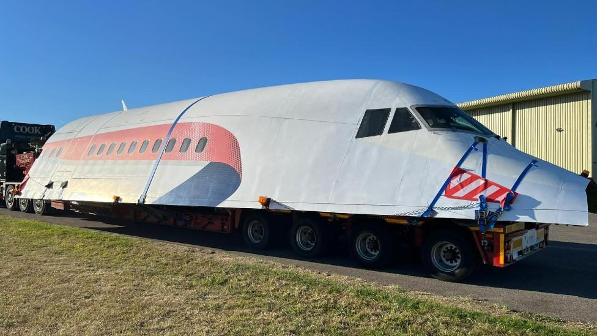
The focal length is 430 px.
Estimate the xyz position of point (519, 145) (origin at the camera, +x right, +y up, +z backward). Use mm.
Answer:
(13475, 1346, -26562)

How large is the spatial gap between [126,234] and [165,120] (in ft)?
11.6

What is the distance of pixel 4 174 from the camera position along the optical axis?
2041 centimetres

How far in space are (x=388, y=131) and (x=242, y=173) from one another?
11.0 ft

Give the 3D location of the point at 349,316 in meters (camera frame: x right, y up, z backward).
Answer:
(0.60, -1.73, -5.07)

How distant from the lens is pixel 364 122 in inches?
328

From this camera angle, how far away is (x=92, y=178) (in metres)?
12.9

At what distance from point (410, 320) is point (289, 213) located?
4891 mm

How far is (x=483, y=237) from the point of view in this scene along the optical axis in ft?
22.4

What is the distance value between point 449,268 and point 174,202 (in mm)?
6253

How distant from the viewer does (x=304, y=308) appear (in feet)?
17.5

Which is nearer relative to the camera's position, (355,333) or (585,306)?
(355,333)

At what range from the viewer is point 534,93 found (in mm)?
24828

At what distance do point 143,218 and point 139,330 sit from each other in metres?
8.23

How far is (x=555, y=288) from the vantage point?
6898 mm

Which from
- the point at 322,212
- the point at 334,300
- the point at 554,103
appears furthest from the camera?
the point at 554,103

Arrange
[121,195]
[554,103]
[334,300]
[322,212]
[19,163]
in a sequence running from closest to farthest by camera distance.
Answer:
[334,300] < [322,212] < [121,195] < [19,163] < [554,103]

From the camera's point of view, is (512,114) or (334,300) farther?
(512,114)

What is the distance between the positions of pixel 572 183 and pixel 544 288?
1.76 metres

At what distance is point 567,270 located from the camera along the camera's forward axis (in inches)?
319

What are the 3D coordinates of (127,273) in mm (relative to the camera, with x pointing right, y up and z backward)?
(-2758, -1707, -7012)

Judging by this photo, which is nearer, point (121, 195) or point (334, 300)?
point (334, 300)

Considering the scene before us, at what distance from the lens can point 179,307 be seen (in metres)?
5.36
